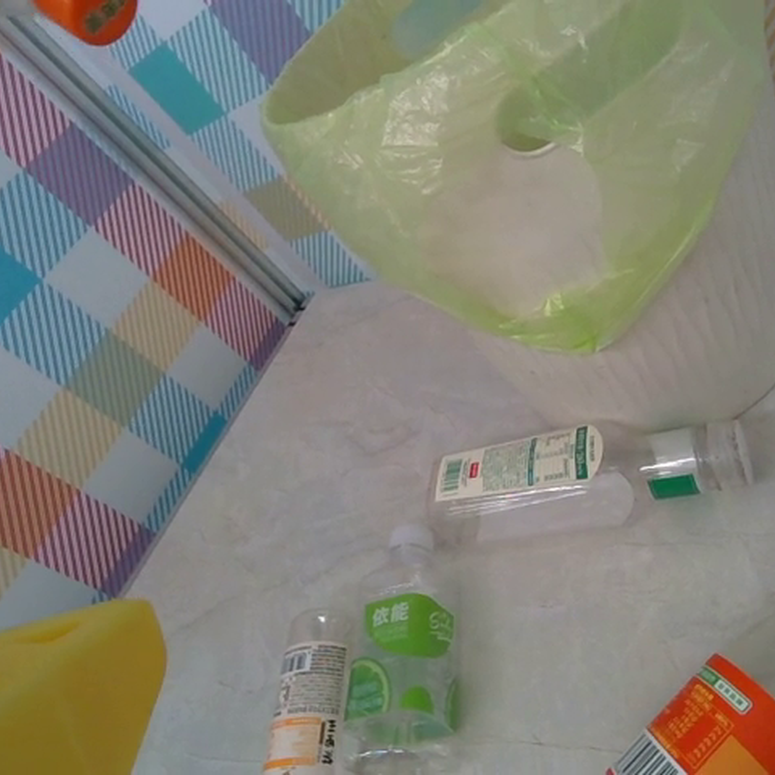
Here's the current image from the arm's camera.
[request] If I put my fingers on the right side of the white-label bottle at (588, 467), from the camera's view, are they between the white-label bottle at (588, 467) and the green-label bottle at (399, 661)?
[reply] no
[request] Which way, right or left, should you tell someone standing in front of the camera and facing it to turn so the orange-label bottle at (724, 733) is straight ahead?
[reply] left
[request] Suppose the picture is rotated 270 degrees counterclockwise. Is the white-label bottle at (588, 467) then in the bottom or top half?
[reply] bottom
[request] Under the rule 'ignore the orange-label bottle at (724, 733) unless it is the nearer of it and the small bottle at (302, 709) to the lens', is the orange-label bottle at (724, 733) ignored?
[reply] no
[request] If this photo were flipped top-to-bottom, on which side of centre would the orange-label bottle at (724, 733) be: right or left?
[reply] right
